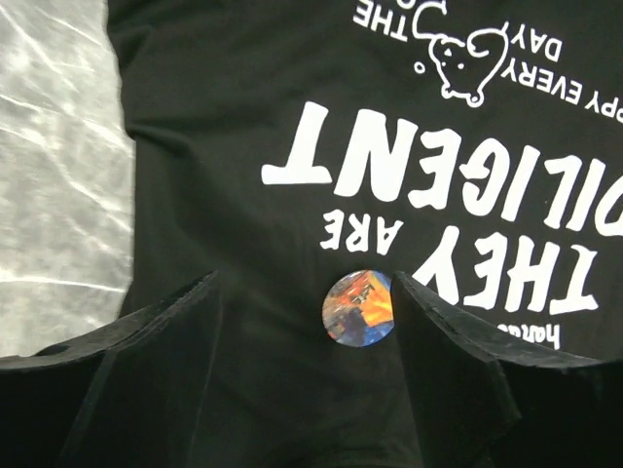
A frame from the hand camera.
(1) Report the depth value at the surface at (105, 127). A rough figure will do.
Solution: It's about 18 centimeters away.
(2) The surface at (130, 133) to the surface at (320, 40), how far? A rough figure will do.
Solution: My estimate is 10 centimeters.
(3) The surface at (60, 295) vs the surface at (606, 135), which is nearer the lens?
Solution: the surface at (60, 295)
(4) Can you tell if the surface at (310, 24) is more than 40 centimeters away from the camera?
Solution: no
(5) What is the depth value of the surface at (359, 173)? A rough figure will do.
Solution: Around 20 centimeters.
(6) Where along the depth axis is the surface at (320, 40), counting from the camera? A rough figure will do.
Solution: Depth: 19 centimeters.
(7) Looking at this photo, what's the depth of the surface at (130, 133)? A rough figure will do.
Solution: The surface at (130, 133) sits about 18 centimeters away.
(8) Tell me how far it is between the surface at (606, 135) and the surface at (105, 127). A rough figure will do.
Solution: Looks like 29 centimeters.
